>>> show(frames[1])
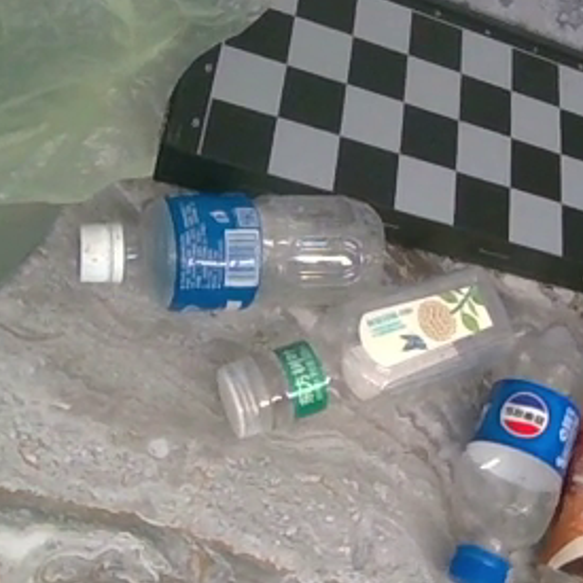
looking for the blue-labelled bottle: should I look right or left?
right
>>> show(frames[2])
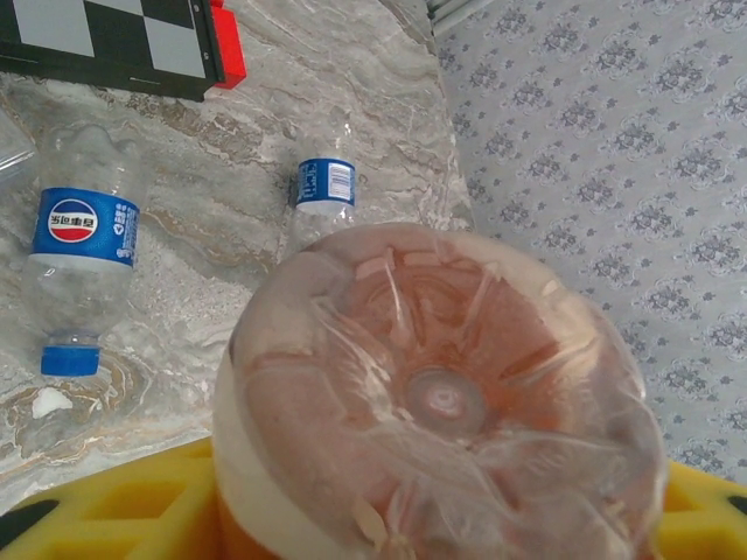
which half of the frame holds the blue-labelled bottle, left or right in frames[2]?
left
